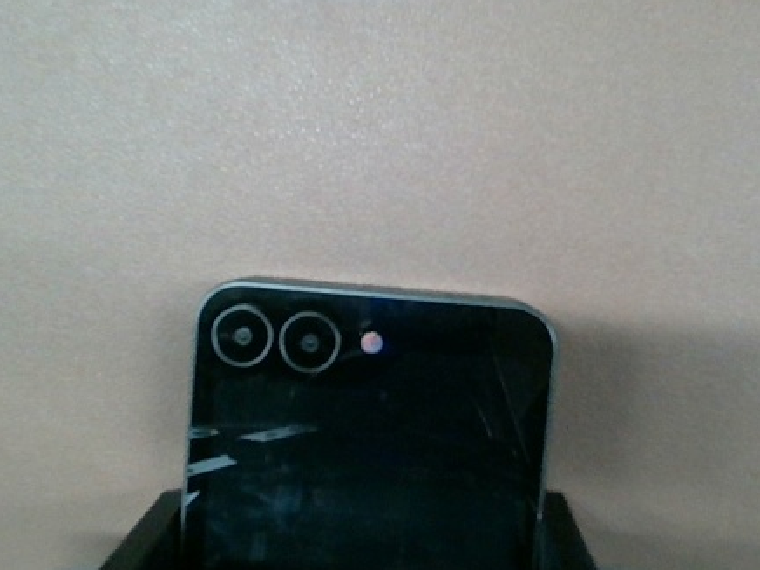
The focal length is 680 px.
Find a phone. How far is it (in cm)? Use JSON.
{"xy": [363, 488], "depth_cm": 13.6}
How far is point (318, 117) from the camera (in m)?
0.145
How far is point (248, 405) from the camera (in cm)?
13.5
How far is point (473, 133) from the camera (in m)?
0.145
